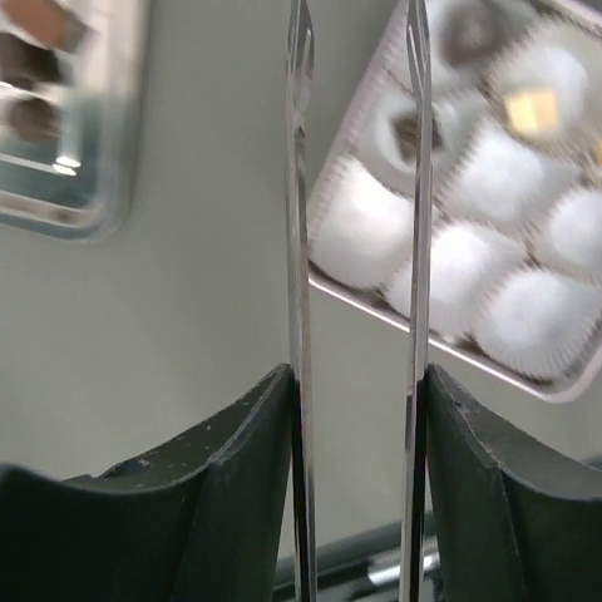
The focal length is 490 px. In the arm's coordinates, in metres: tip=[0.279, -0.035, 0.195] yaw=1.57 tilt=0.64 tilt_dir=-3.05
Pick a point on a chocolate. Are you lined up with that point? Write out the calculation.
Chocolate: at (475, 31)
Going straight down, the gripper lands at: (380, 279)
Error right in the image ≈ 0.049 m
Error up in the image ≈ 0.135 m
Image right, in the arm's axes = (cos(yaw), sin(yaw)) = (cos(1.57), sin(1.57)) = (0.001, 1.000)
Image up, in the arm's axes = (-sin(yaw), cos(yaw)) = (-1.000, 0.001)
Move = error right × image right + error up × image up = 0.049 × (0.001, 1.000) + 0.135 × (-1.000, 0.001) = (-0.135, 0.049) m
Goal = tip + move = (0.279, -0.035) + (-0.135, 0.049) = (0.144, 0.014) m
Length of the move = √((-0.135)² + 0.049²) = 0.144 m
Lined up (within 0.02 m)? 0.144 ≥ 0.02, so no
